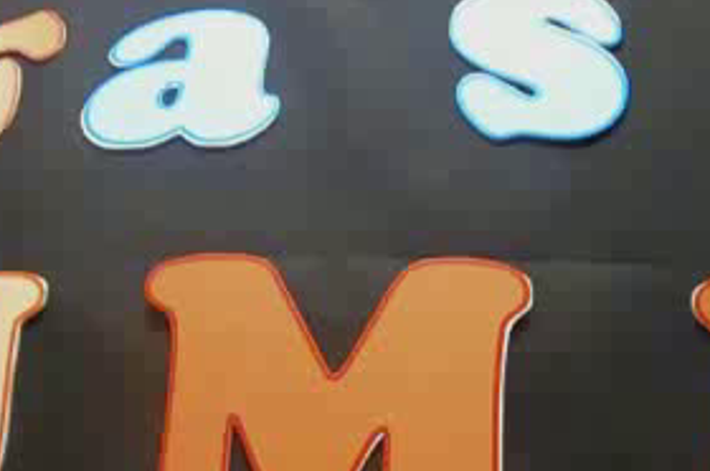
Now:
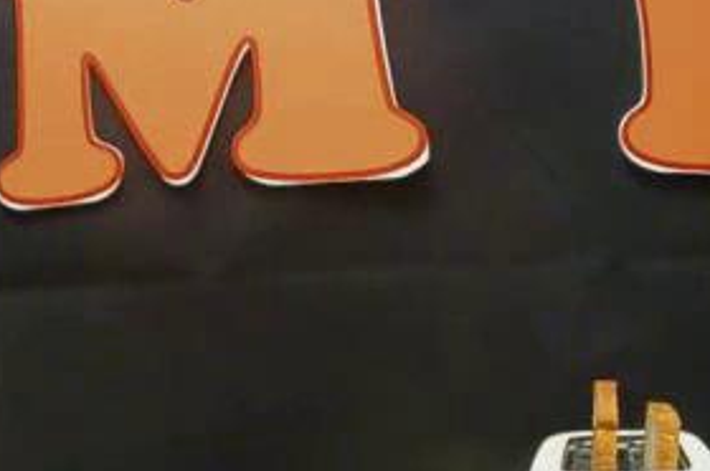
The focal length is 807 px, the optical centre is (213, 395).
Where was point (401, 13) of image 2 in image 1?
[520, 416]
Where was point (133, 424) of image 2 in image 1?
out of view
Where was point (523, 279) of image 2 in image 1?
out of view
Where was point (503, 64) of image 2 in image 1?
[598, 464]
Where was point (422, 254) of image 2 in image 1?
out of view
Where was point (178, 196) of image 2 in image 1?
out of view
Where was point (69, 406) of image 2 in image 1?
out of view
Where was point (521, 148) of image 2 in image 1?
out of view
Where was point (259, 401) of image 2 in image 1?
out of view
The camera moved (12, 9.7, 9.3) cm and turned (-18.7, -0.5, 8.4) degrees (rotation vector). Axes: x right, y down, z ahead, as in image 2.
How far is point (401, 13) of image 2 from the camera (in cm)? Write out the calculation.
Same point in image 1: (520, 416)
Lens distortion: too large to triangulate
Depth by eye ~ 57.5 cm
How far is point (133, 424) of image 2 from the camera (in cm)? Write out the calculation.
Same point in image 1: out of view, so can't triangulate
Depth by eye ~ 71.2 cm
